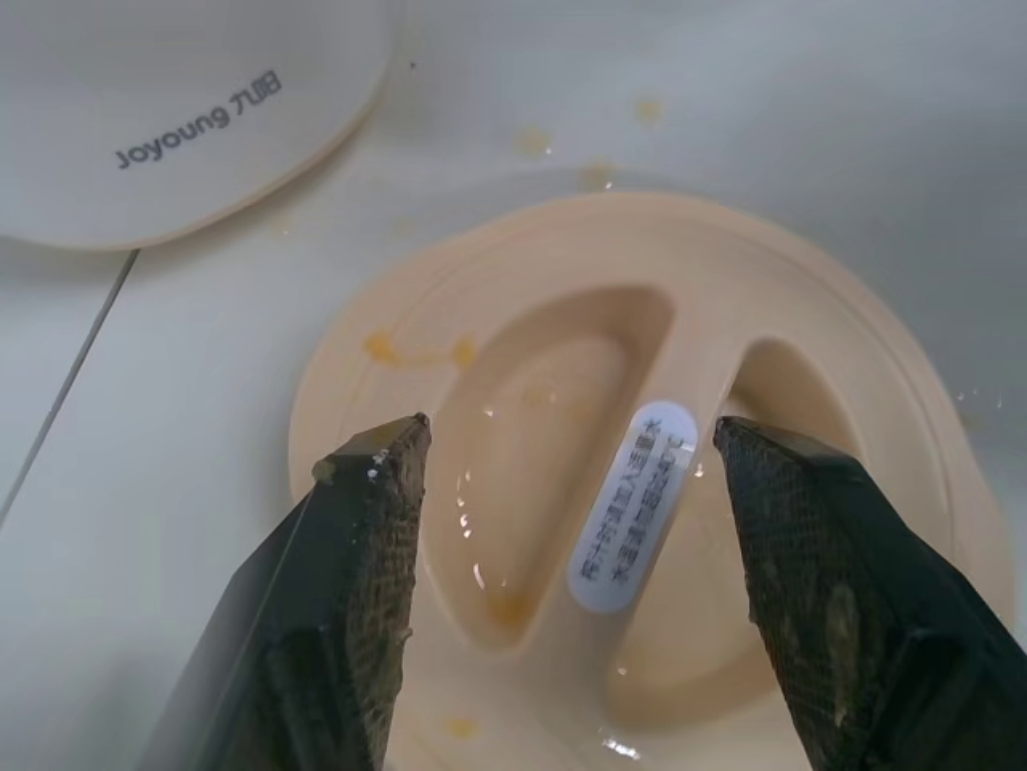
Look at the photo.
Need the white label's length. 40 mm.
Not the length, the width: how wide is the white label? 13 mm.
Guess how far the white label is from the lens. 112 mm.
